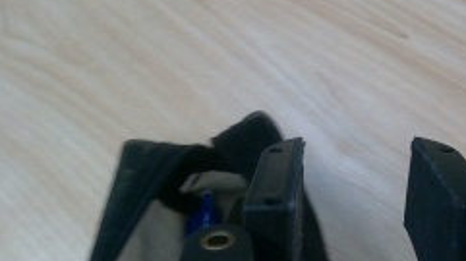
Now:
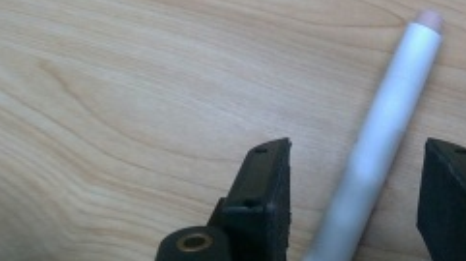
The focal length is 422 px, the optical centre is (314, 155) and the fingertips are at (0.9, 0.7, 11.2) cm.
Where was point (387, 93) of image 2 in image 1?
out of view
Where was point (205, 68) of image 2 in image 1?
[421, 107]
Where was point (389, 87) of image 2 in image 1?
out of view
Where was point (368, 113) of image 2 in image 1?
out of view
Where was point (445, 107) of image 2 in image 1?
out of view
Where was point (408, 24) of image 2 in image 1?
out of view
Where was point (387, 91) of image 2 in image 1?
out of view
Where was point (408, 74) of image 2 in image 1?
out of view
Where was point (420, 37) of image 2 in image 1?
out of view
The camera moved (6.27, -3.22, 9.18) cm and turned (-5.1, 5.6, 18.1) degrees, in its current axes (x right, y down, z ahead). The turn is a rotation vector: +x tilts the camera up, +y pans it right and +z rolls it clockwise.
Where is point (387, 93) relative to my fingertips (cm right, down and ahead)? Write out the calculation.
Same point in image 1: out of view, so can't triangulate
Depth ≈ 12.9 cm
Right of the camera = (x − centre x) × depth / focal length = (387 − 314) × 12.9 / 422 = 2.2 cm
Down from the camera = (y − centre y) × depth / focal length = (93 − 155) × 12.9 / 422 = -1.9 cm
From the fingertips = (right, down, depth) − fingertips = (2.2, -1.9, 12.9) − (0.9, 0.7, 11.2) = (1.3, -2.6, 1.7) cm
Between the fingers? no
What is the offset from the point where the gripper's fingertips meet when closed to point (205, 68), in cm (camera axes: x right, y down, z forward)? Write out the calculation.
Same point in image 1: (421, 107)
Lens distortion: small
With the camera's turn undone = (421, 107) rotated by (5.1, -5.6, -18.1) degrees = (354, 46)
Parallax in x = 354 − 205 = 149 px
Pixels from centre = 354 − 314 = 40 px
Depth = (focal length × move right − pixels from centre × move ahead) / parallax = (422 × 6.27 − 40 × 9.18) / 149 = (2645.94 − 367.2) / 149 = 2278.74 / 149 = 15.3 cm
Right of the camera = (x − centre x) × depth / focal length = (205 − 314) × 15.3 / 422 = -4.0 cm
Down from the camera = (y − centre y) × depth / focal length = (68 − 155) × 15.3 / 422 = -3.2 cm
From the fingertips = (right, down, depth) − fingertips = (-4.0, -3.2, 15.3) − (0.9, 0.7, 11.2) = (-4.9, -3.9, 4.1) cm
Between the fingers? no
